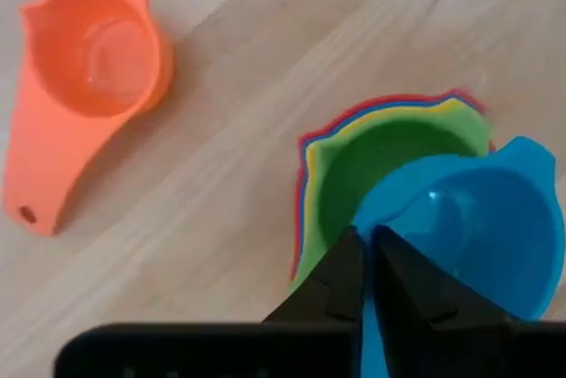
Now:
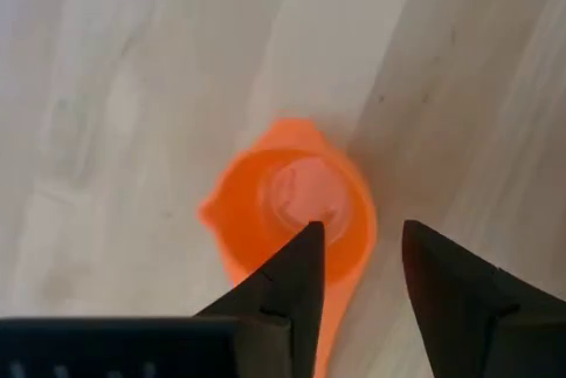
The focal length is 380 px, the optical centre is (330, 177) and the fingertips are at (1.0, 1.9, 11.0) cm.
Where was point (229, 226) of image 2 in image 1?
[45, 40]
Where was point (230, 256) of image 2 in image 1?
[35, 67]
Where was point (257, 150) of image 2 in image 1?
out of view
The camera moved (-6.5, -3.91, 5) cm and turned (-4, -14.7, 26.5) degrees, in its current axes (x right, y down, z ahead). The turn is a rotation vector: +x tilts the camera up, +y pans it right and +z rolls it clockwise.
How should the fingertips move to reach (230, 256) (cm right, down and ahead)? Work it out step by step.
In image 1: (35, 67)
Lens distortion: small
With the camera's turn undone = (35, 67) rotated by (4, 14.7, -26.5) degrees = (144, 161)
Shift in y = 161 - 256 = -95 px
Pixels from centre = 161 - 177 = -16 px
Depth = (focal length * move down - pixels from centre * move ahead) / shift = (380 * (-3.91) - (-16) * 5) / (-95) = (-1485.8 - (-80)) / (-95) = -1405.8 / (-95) = 14.8 cm
Right of the camera = (x - centre x) * depth / focal length = (230 - 330) * 14.8 / 380 = -3.9 cm
Down from the camera = (y - centre y) * depth / focal length = (256 - 177) * 14.8 / 380 = 3.1 cm
Offset = (right, down, depth) - fingertips = (-3.9, 3.1, 14.8) - (1.0, 1.9, 11.0) = (-4.9, 1.2, 3.8) cm
Would closing now pinch that exact spot? no
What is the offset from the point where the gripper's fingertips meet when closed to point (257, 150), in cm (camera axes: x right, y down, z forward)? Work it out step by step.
In image 1: out of view, so can't triangulate
Depth ≈ 12.9 cm
Right of the camera = (x - centre x) * depth / focal length = (257 - 330) * 12.9 / 380 = -2.5 cm
Down from the camera = (y - centre y) * depth / focal length = (150 - 177) * 12.9 / 380 = -0.9 cm
Offset = (right, down, depth) - fingertips = (-2.5, -0.9, 12.9) - (1.0, 1.9, 11.0) = (-3.5, -2.8, 1.9) cm
Would closing now pinch that exact spot? no
